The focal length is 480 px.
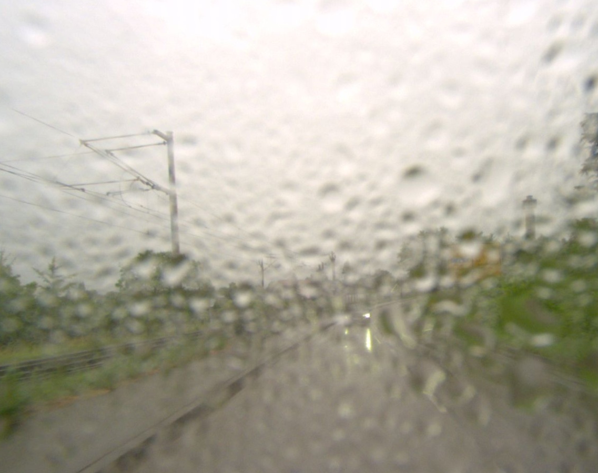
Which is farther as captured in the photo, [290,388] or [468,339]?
[468,339]

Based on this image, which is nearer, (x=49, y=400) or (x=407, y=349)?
(x=49, y=400)

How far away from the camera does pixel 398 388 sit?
865 centimetres

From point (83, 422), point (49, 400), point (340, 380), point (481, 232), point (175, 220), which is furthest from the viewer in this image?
point (481, 232)

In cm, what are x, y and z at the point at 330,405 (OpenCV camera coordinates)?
(54, 273, 744)

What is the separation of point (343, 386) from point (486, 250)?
71.9 feet

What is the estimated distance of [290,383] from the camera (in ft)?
31.4

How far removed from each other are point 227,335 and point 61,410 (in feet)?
32.4

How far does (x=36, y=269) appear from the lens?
38.2 metres

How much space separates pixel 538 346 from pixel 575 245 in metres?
17.9

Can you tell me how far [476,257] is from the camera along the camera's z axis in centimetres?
2798

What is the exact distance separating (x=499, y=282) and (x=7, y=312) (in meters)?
32.2

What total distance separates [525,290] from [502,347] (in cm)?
564

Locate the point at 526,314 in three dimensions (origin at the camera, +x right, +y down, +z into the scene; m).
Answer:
(7.82, 2.64, 15.38)

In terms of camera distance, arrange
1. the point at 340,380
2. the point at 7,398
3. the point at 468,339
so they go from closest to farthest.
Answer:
the point at 7,398 → the point at 340,380 → the point at 468,339

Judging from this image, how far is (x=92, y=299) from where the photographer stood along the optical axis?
41.2m

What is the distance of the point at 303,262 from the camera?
49939 mm

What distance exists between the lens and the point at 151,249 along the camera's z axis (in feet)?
231

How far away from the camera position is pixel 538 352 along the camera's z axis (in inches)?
451

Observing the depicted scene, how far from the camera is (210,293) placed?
232 feet

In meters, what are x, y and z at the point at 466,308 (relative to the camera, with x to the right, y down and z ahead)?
(9.13, 3.85, 24.66)

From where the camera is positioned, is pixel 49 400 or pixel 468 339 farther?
pixel 468 339

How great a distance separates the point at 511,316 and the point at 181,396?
1277 cm
